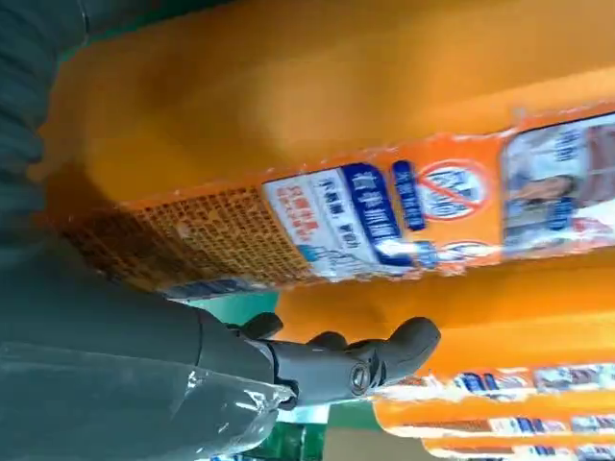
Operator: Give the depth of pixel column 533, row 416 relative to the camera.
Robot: Along the camera's viewing axis, pixel column 533, row 416 is 9.9in out.
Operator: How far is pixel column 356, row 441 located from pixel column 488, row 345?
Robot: The straight-line distance between pixel column 356, row 441 and pixel column 488, row 345 is 27.3in.
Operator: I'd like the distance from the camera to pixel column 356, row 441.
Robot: The distance between the lens and pixel column 356, row 441 is 30.5in.
